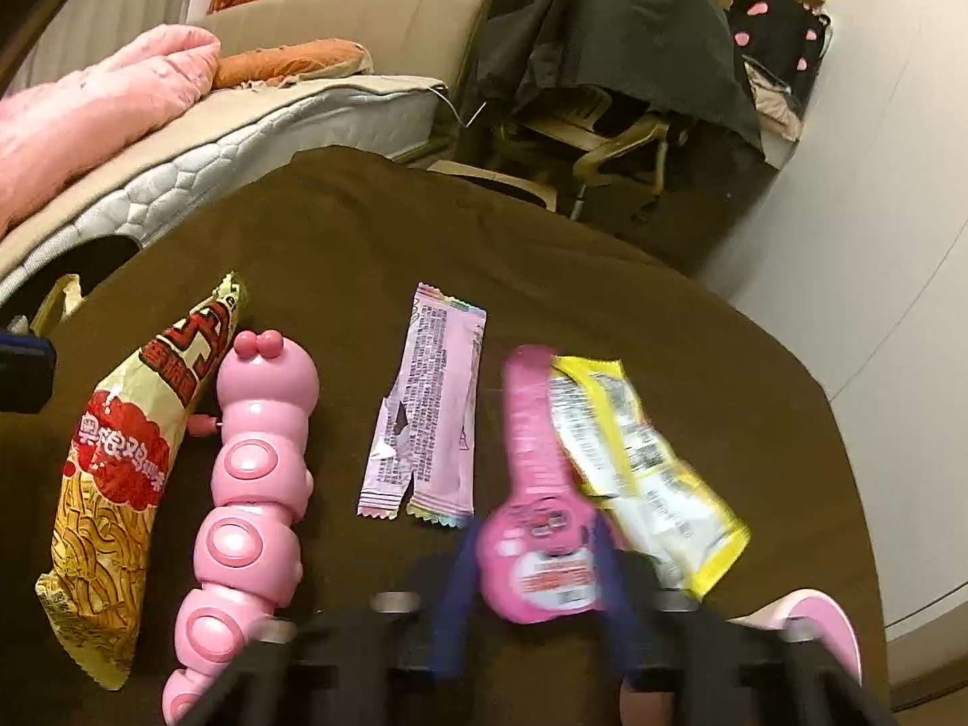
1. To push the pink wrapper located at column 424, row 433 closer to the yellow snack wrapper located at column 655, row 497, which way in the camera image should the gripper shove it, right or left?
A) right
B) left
A
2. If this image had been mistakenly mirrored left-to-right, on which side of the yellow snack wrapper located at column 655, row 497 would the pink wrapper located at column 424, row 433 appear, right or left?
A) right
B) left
A
